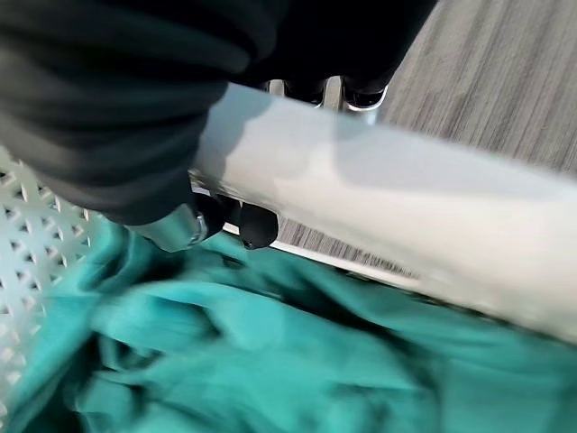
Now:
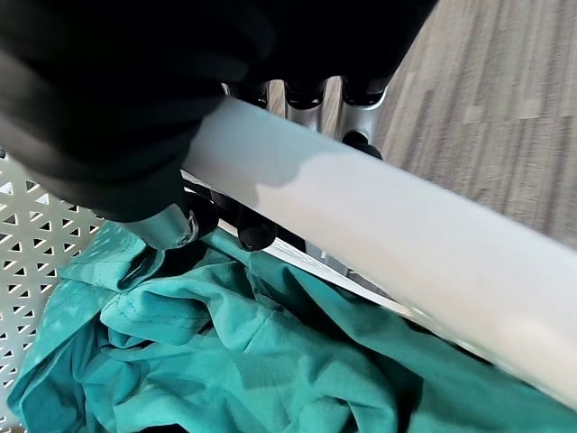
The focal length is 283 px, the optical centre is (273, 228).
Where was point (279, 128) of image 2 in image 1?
moved
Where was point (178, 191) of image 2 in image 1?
on the gripper
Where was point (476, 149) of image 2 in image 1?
hidden
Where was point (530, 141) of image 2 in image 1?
hidden
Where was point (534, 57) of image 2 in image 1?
out of view
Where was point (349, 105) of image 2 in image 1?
on the gripper
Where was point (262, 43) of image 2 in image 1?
on the gripper
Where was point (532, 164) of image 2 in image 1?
hidden
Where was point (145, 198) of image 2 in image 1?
on the gripper
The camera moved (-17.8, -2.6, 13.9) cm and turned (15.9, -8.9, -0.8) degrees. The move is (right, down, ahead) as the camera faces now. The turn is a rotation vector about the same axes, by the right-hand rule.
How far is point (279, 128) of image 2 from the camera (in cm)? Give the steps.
Match in image 1: it moved, so can't triangulate
Depth ≈ 7.5 cm
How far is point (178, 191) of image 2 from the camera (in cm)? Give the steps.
Match in image 1: it moves with the camera, so can't triangulate
Depth ≈ 7.1 cm
